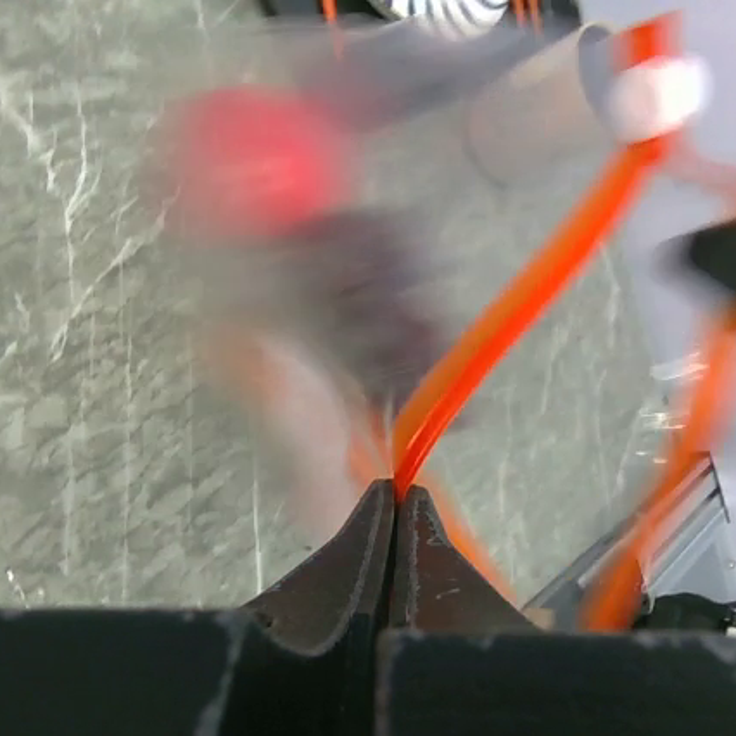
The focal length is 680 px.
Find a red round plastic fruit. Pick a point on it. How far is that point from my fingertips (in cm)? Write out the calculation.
Where the fingertips would meet: pixel (404, 499), depth ≈ 14.9 cm
Red round plastic fruit: pixel (263, 164), depth ≈ 43.1 cm
Forward = object depth - fingertip depth = 43.1 - 14.9 = 28.2 cm
Right of the fingertips ≈ -10.1 cm
Down from the fingertips ≈ -18.0 cm
Straight-line distance = √(forward² + right² + down²) = √(28.2² + (-10.1)² + (-18.0)²) = 34.9 cm
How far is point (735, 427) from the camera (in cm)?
74.5
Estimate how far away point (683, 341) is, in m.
0.719
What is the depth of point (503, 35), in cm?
58.7
